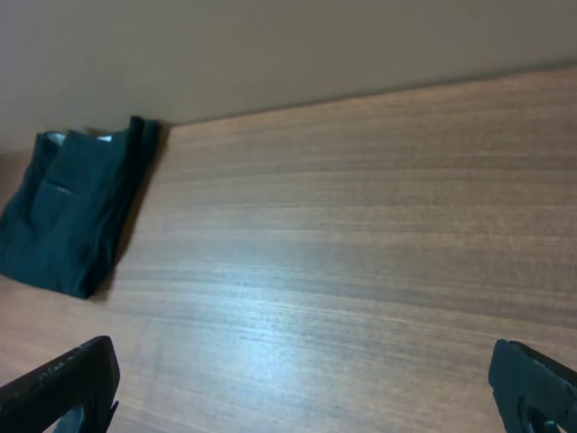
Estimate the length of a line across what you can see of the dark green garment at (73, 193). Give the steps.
Physical span ≈ 23.8 cm
Opposite edges: (40, 286), (94, 137)
Span in pixels = √((94 - 40)² + (286 - 137)²) = 158 px
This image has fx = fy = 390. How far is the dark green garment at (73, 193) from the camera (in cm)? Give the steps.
Depth = focal length · physical span / span in pixels = 390 · 23.8 / 158 = 58.7 cm
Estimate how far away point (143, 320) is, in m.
0.46
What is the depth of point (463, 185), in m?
0.35
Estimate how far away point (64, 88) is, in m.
0.55
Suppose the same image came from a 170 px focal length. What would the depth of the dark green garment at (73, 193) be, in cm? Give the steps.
Depth = focal length · physical span / span in pixels = 170 · 23.8 / 158 = 25.6 cm
